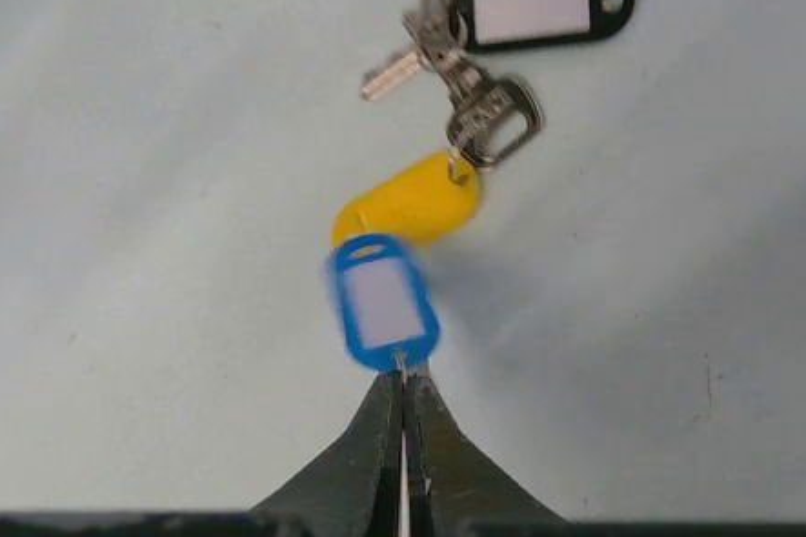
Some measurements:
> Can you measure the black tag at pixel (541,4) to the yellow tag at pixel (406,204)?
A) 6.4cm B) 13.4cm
A) 6.4cm
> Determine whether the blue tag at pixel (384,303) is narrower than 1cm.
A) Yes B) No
B) No
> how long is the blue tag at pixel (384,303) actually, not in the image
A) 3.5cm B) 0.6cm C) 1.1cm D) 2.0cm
A) 3.5cm
